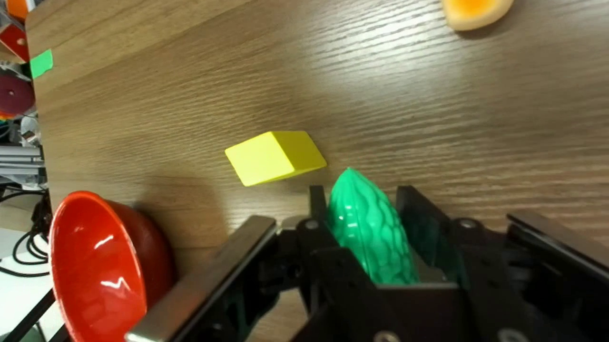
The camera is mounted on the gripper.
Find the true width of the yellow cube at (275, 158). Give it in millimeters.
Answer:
29 millimeters
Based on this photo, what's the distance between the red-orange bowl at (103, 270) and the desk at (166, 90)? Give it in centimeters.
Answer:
20.6 centimeters
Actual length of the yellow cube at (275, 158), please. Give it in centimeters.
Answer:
5.6 centimeters
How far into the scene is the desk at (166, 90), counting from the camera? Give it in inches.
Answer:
12.2 inches
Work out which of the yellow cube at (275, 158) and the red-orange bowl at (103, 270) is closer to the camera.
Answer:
The yellow cube
